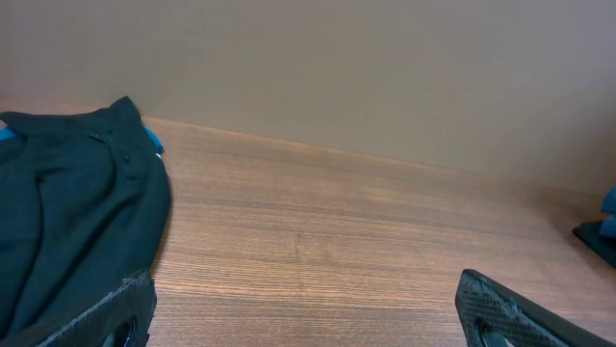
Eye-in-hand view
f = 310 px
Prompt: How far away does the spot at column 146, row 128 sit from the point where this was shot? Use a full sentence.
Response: The spot at column 146, row 128 has a depth from the camera of 518 millimeters.

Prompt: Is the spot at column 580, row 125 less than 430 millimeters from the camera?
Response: no

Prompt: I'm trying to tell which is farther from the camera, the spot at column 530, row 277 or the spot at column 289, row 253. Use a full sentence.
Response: Between the spot at column 530, row 277 and the spot at column 289, row 253, the more distant from the lens is the spot at column 530, row 277.

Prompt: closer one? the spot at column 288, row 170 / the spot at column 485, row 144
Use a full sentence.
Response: Looking at the spot at column 288, row 170 and the spot at column 485, row 144, the camera sits closer to the spot at column 288, row 170.

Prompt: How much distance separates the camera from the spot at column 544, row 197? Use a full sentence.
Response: From the viewpoint of this photo, the spot at column 544, row 197 is 713 millimeters away.

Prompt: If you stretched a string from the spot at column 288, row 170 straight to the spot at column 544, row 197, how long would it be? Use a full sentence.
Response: The spot at column 288, row 170 and the spot at column 544, row 197 are 610 millimeters apart.

